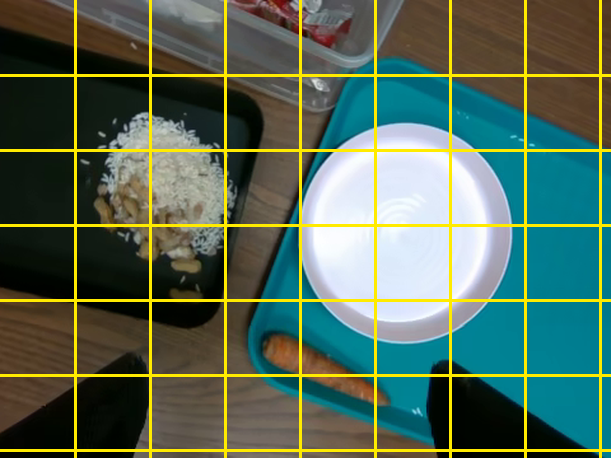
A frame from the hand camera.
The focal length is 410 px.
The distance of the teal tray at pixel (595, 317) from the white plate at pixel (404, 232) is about 209 millimeters.
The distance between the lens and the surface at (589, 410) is 403 millimeters.
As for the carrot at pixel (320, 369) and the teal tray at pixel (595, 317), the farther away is the teal tray.
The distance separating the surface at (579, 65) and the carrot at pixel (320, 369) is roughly 373 millimeters.
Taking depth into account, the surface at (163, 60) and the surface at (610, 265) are 454 millimeters apart.
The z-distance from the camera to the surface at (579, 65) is 400 millimeters.
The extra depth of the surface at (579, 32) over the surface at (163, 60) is 54 millimeters.
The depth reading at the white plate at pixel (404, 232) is 372 millimeters.
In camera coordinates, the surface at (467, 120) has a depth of 384 millimeters.
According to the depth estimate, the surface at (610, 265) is 404 millimeters from the camera.
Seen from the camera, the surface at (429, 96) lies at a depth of 378 millimeters.
